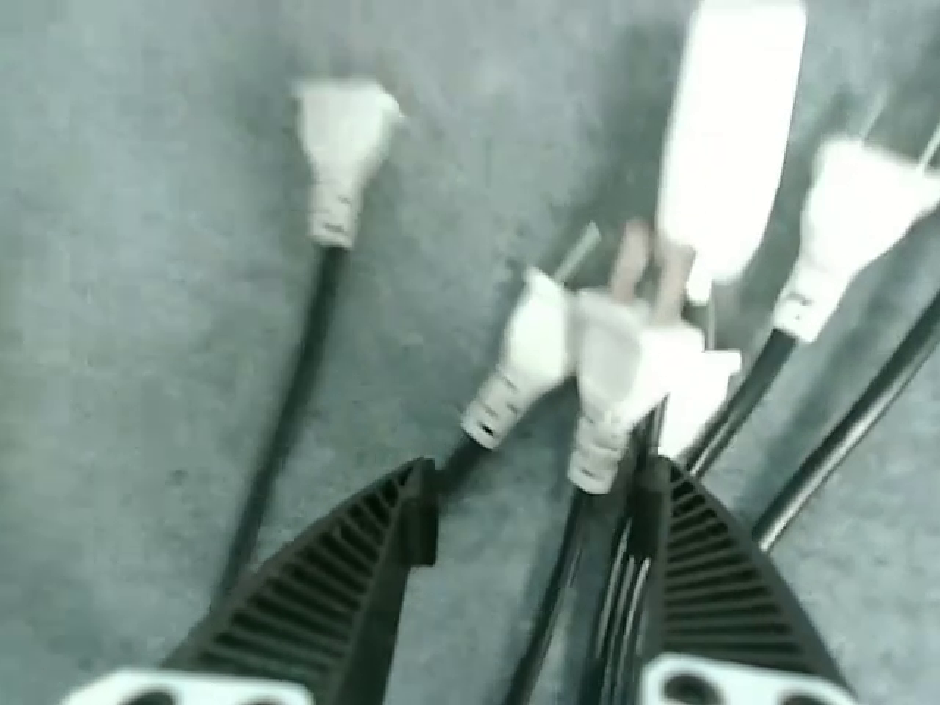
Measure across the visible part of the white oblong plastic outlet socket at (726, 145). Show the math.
True size ≈ 2.2 cm
Endpoints: (667, 134), (783, 156)
Size in pixels = √((783 - 667)² + (156 - 134)²) = 118 px
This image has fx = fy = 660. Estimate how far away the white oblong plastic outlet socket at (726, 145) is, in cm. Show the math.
Distance = focal length · true size / size in pixels = 660 · 2.2 / 118 = 12.3 cm
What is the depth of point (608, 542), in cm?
14.4
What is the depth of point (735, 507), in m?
0.138
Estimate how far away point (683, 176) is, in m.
0.127
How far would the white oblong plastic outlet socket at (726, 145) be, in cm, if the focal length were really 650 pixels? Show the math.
Distance = focal length · true size / size in pixels = 650 · 2.2 / 118 = 12.1 cm
